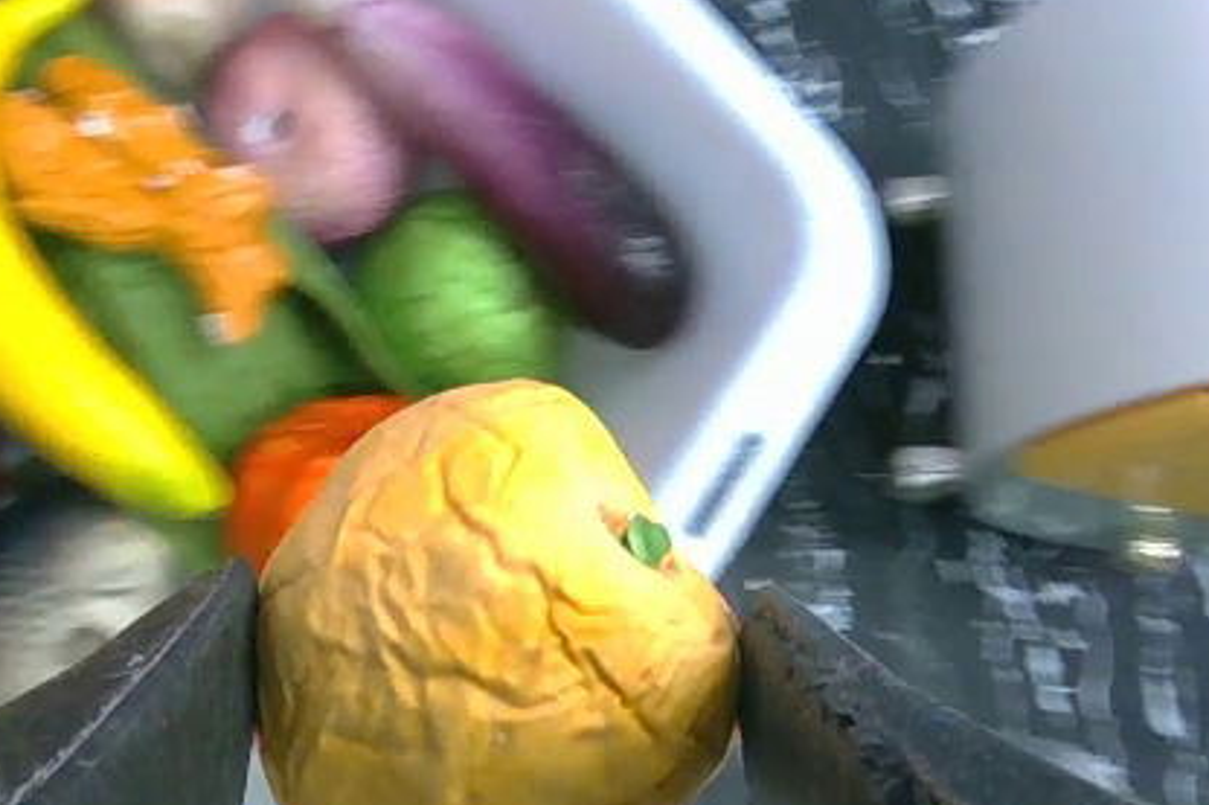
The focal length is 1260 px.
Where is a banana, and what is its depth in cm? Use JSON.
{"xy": [7, 335], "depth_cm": 31.8}
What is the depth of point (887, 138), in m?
0.579
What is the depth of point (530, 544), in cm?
12.7
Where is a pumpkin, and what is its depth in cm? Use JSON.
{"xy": [495, 626], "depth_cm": 12.4}
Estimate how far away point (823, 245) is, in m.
0.351
